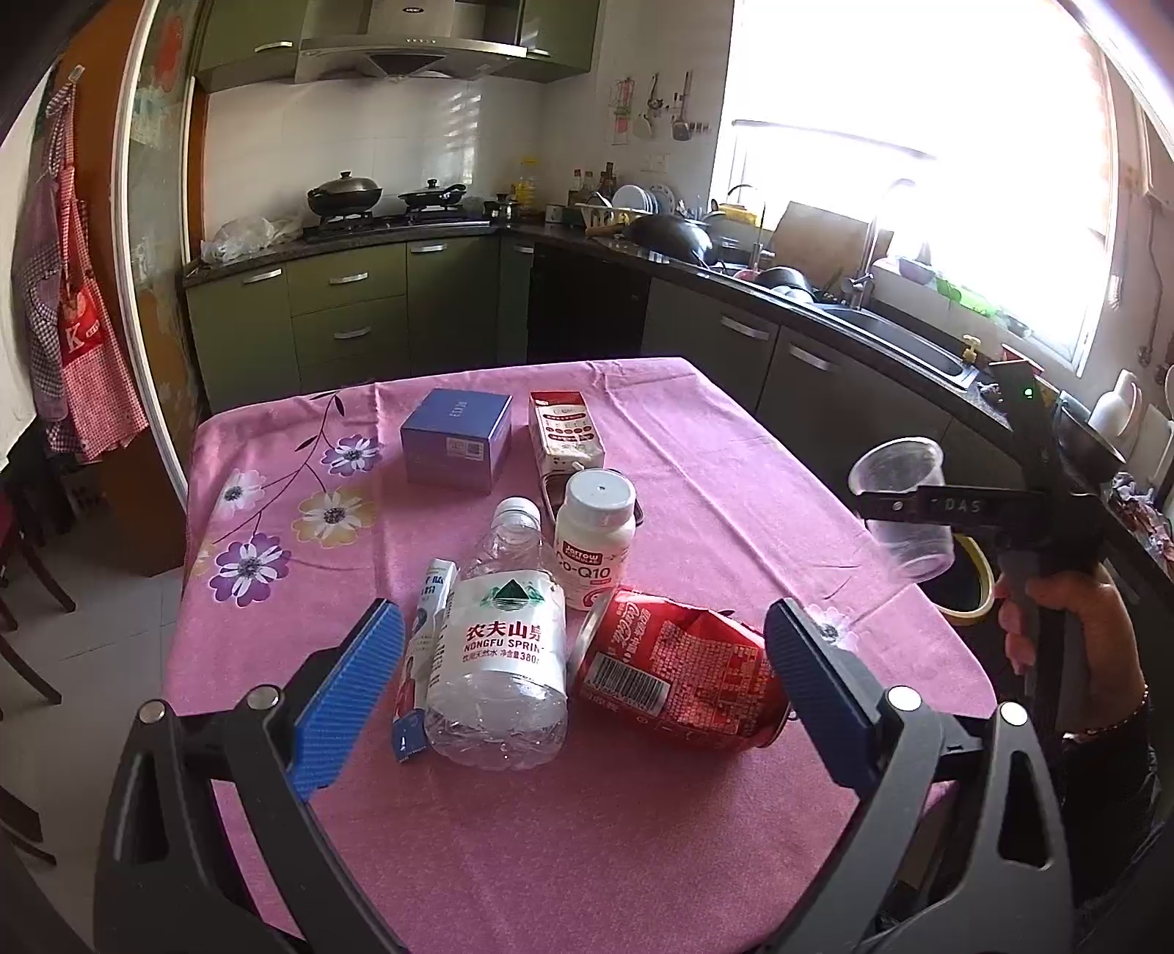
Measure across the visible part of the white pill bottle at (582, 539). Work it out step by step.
Real size ≈ 4.5 cm
Endpoints: (555, 539), (632, 539)
Size in pixels = 632 - 555 = 77 px
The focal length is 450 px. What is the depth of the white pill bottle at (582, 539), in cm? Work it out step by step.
Distance from the camera = focal length × real size / size in pixels = 450 × 4.5 / 77 = 26.3 cm
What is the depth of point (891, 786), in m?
0.044
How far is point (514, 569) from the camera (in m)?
0.240
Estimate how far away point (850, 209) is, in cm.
108.7
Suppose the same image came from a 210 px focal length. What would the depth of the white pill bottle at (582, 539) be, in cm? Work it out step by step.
Distance from the camera = focal length × real size / size in pixels = 210 × 4.5 / 77 = 12.3 cm
